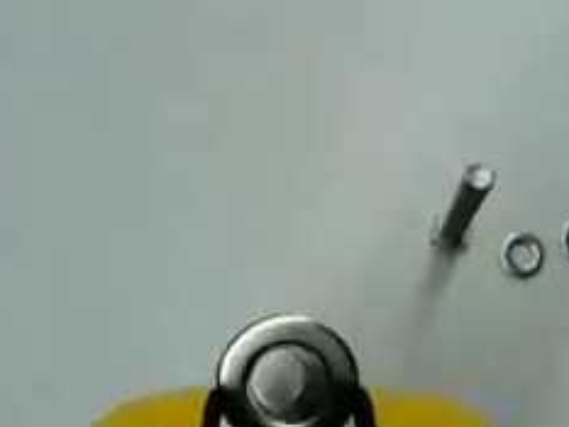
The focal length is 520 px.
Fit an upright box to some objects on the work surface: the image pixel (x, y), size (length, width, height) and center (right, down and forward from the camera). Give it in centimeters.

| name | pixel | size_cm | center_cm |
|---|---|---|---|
| metal bolt | [477, 181] | [1.2, 1.0, 6.0] | [6.3, 0.1, 17.8] |

